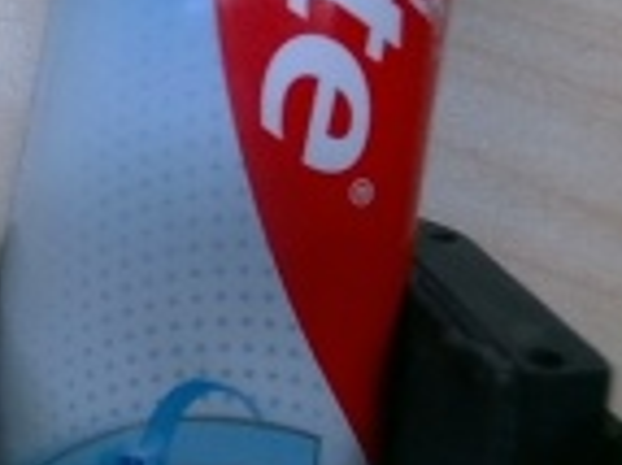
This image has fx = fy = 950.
Checking: how far is pixel (363,358) from my camera right now?

Depth: 8.0 centimeters.

need distance pixel (2,15) to the tube at (206,236)

About 5.2 centimeters apart.

Of the two, the tube at (206,236) and pixel (2,15), which is closest to the camera?

That's the tube at (206,236).

What's the camera's distance to pixel (154,323)?

Maybe 7.4 centimeters.

Measure pixel (332,462) to pixel (424,401), straight line.

Around 1.0 centimeters, point to point.

